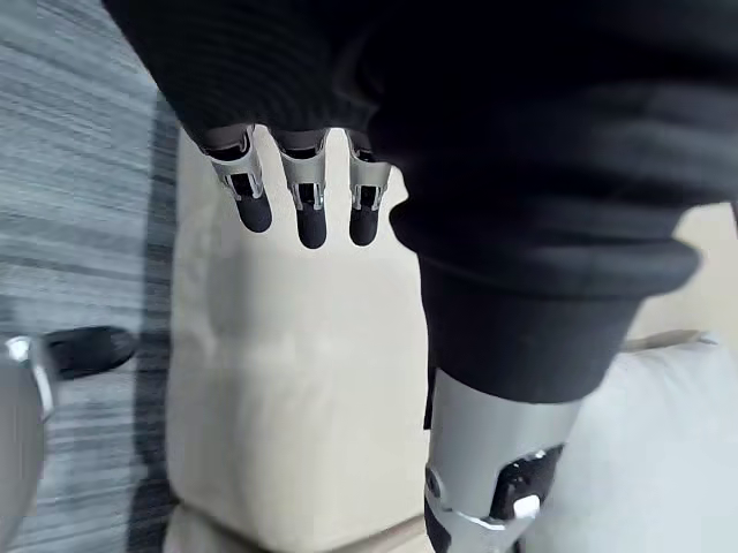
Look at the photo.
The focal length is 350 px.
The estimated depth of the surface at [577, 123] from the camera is 45 mm.
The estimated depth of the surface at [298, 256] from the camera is 293 mm.
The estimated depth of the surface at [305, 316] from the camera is 283 mm.
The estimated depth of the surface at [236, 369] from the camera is 310 mm.
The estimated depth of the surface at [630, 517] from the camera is 403 mm.
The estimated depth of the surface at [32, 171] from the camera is 481 mm.
